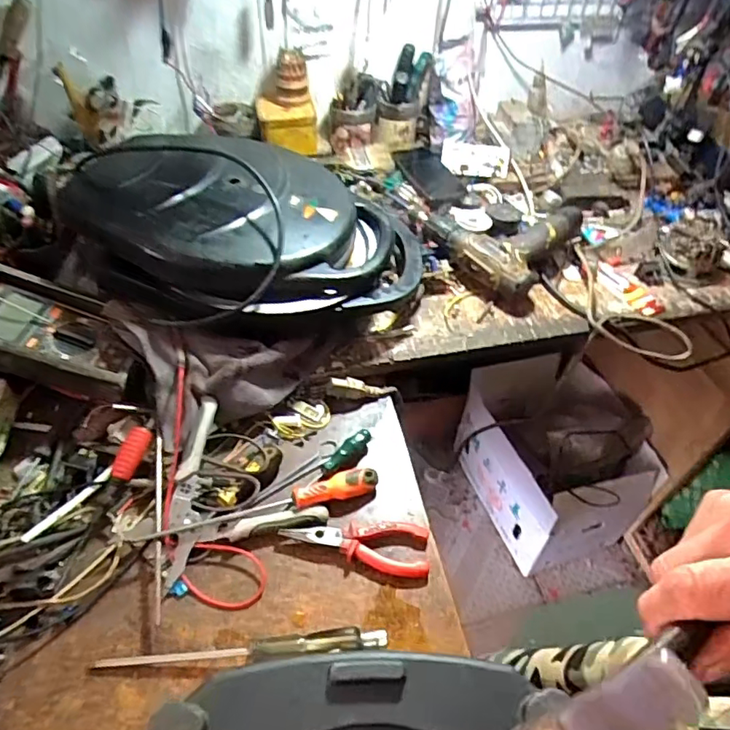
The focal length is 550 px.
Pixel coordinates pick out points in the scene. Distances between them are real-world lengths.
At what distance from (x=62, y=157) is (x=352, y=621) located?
0.782m

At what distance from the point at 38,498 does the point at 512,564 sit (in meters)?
1.125

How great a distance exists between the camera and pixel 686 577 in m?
0.257

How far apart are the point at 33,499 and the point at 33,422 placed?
0.108 meters

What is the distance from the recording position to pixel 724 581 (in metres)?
0.248

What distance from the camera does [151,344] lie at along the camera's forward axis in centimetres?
59.6

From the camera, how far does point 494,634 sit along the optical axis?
1241mm

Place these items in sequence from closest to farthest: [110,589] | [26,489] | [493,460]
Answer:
[110,589] < [26,489] < [493,460]

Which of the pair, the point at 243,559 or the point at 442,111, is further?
the point at 442,111

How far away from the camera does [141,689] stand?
1.503 feet

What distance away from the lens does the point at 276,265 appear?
2.019 feet

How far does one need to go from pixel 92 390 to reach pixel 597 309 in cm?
65.6

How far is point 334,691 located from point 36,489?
445 mm

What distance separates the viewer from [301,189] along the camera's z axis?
726 millimetres

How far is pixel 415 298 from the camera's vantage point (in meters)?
0.735

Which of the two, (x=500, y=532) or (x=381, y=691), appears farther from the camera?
(x=500, y=532)

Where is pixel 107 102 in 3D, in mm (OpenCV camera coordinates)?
(-429, -437, 922)

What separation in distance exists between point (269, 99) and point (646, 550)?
130.4 centimetres

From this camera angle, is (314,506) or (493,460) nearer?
(314,506)

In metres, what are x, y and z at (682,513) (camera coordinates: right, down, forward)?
(0.739, 0.347, 1.290)

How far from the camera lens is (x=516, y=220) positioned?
88.2cm

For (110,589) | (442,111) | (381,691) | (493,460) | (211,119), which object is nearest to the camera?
(381,691)

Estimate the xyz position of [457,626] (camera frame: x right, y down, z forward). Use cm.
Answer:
(8.5, 24.0, 50.8)
